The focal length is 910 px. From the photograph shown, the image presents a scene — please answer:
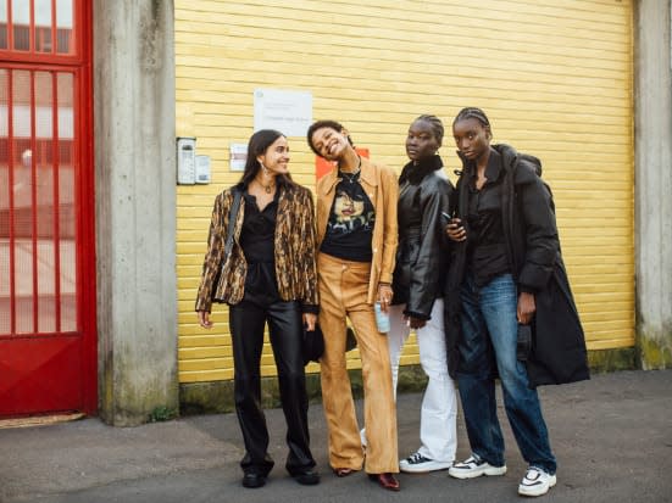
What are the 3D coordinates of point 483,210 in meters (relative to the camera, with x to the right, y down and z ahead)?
(0.84, -0.23, 5.14)

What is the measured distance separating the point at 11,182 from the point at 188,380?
206 cm

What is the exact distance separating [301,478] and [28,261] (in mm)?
2958

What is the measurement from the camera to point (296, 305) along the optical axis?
5.37m

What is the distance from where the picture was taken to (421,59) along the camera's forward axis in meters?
8.23

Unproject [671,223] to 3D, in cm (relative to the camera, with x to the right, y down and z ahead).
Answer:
(347, -29, 939)

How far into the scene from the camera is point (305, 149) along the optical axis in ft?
25.4

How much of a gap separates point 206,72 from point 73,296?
6.81ft

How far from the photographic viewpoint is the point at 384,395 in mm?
5346

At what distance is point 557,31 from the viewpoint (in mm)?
8938

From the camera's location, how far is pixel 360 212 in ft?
17.8

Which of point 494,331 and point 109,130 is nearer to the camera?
point 494,331

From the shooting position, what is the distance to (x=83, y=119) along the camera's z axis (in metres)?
7.07

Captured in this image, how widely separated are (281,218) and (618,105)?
17.3 ft

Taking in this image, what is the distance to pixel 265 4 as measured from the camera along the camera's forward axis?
296 inches

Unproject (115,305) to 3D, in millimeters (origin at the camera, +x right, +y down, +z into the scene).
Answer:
(-1674, 407, 6859)

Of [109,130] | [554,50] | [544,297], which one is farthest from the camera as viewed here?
[554,50]

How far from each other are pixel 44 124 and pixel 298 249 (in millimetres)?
2802

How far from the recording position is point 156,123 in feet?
22.9

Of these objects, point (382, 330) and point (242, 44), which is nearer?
point (382, 330)

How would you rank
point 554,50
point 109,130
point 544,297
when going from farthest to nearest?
point 554,50
point 109,130
point 544,297

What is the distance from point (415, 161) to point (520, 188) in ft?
2.81

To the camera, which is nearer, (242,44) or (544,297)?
(544,297)
